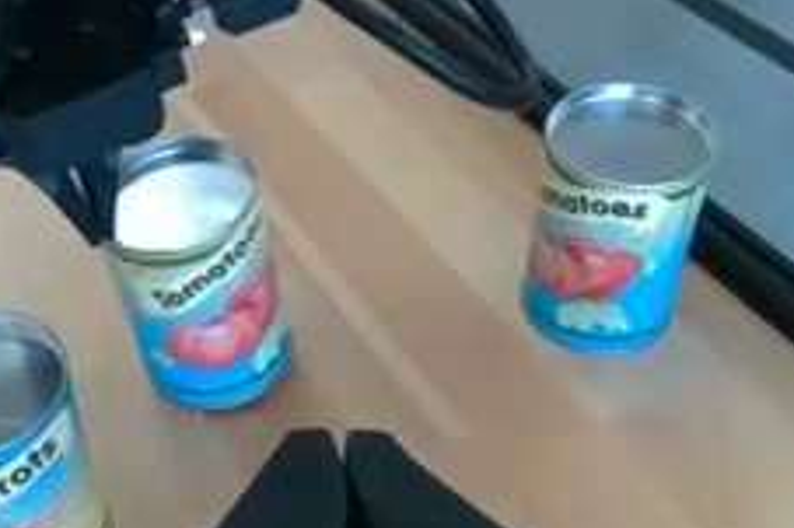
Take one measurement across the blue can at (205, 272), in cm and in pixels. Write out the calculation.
Actual span ≈ 6.1 cm
Edges: (122, 290), (269, 260)
Apparent span = √((269 − 122)² + (290 − 260)²) = 150 px
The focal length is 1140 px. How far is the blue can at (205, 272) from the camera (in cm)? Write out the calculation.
Depth = focal length × actual span ÷ apparent span = 1140 × 6.1 ÷ 150 = 46.4 cm
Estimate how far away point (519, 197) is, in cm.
58.2
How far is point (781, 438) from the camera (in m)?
0.465
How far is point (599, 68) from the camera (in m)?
2.094
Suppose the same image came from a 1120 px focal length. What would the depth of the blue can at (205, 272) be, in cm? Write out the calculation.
Depth = focal length × actual span ÷ apparent span = 1120 × 6.1 ÷ 150 = 45.5 cm
